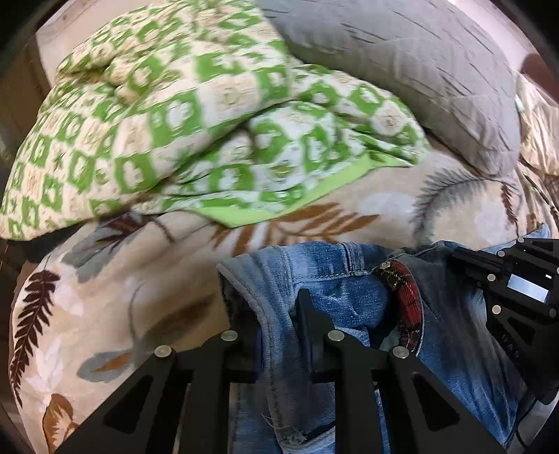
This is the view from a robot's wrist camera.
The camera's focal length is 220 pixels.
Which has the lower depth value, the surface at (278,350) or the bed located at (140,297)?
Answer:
The surface at (278,350)
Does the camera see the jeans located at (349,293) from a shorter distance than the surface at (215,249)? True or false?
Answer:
True
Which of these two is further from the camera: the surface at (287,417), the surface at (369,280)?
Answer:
The surface at (369,280)
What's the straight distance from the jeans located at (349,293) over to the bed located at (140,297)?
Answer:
~6.4 inches
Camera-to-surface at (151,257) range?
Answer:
~6.4 inches
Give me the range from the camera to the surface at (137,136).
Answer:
~5.2 inches
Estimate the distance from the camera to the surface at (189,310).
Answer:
~5.8 inches
